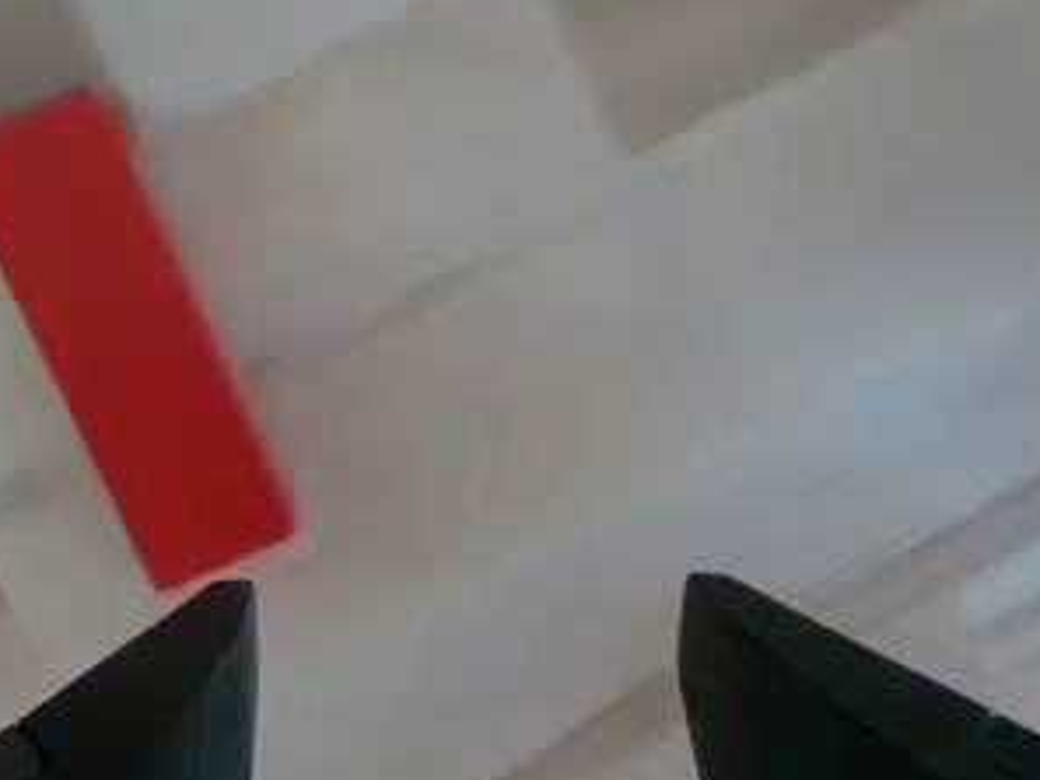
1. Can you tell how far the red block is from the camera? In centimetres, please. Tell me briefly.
Somewhere near 17.3 cm.
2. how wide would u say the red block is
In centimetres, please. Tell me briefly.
Roughly 2.5 cm.
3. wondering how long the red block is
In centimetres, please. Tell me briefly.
Looks like 7.5 cm.
